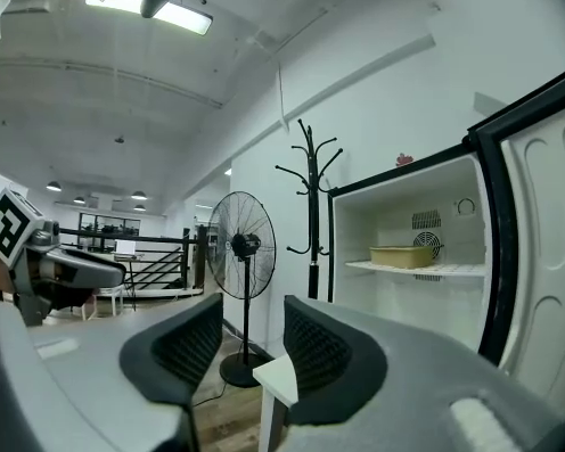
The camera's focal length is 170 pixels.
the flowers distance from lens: Not in view.
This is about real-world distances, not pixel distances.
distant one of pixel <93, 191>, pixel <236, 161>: Pixel <93, 191>.
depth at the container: 1.3 ft.
